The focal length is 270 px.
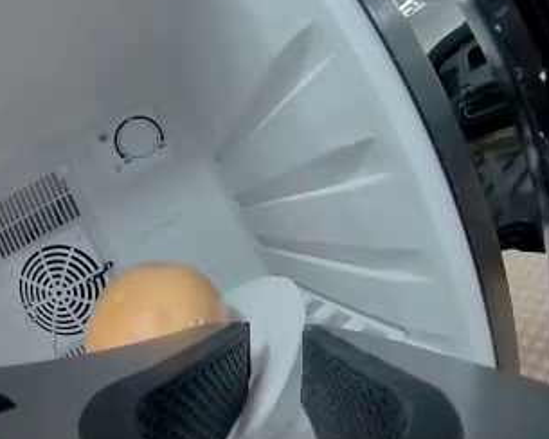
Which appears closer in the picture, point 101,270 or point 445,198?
point 445,198

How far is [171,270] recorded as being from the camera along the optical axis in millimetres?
126

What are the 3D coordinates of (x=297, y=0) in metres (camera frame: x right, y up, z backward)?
(0.008, 0.073, -0.074)

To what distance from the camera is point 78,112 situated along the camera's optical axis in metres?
0.19

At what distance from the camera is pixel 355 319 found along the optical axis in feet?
0.47

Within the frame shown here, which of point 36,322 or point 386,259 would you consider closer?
point 386,259

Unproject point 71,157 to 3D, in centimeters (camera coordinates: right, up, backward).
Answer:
(-18.8, 5.4, -21.1)

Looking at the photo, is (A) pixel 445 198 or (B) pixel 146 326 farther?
(B) pixel 146 326

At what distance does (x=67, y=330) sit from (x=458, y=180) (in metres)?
0.29

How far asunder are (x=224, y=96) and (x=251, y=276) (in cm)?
17.1

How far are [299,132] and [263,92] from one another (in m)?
0.03

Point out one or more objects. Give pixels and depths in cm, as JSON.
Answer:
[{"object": "orange food", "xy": [150, 303], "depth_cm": 11.6}]

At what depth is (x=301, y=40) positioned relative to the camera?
3.27 inches

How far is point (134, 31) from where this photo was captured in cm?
14.1

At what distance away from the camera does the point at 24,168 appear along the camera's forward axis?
19.1cm

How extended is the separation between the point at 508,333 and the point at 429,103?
99mm

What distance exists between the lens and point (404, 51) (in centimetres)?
6.7

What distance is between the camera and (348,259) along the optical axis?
132 mm
